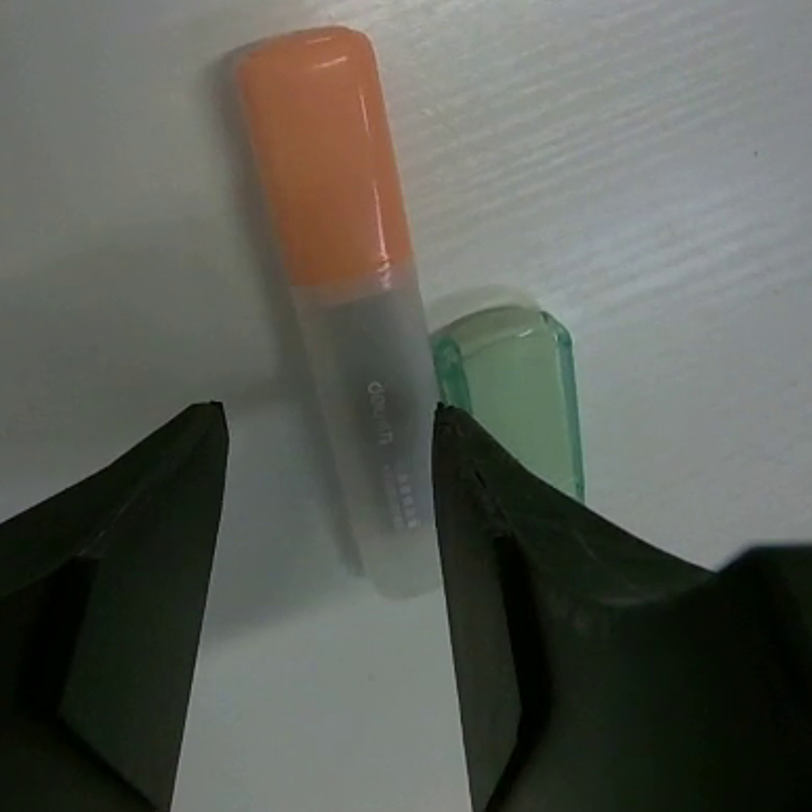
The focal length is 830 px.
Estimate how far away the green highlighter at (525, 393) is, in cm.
16.8
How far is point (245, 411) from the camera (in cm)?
16.9
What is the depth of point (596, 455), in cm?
18.7
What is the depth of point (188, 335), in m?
0.16
